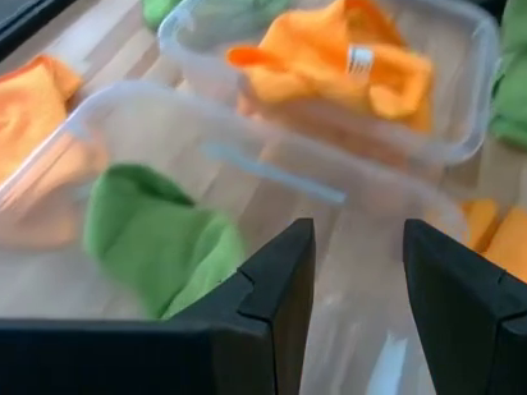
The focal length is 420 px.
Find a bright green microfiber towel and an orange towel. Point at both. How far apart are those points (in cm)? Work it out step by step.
Bright green microfiber towel: pixel (165, 246), depth ≈ 29.3 cm
Orange towel: pixel (333, 55), depth ≈ 34.2 cm
Difference across the image ≈ 19.1 cm
Depth difference = 34.2 - 29.3 = 4.9 cm
Total distance = sqrt(difference across the image^2 + depth difference^2) = sqrt(19.1^2 + 4.9^2) = 19.7 cm
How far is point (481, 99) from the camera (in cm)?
31.6
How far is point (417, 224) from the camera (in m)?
0.100
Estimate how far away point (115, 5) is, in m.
0.523
